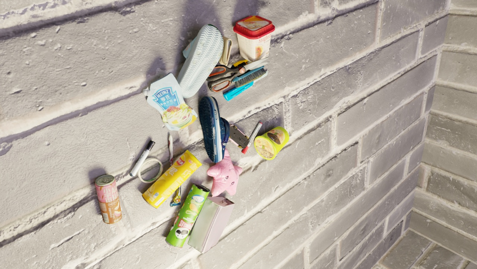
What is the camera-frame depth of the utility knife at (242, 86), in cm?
127.4
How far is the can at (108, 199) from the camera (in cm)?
103.3
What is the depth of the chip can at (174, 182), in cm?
114.0
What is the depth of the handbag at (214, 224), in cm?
133.7
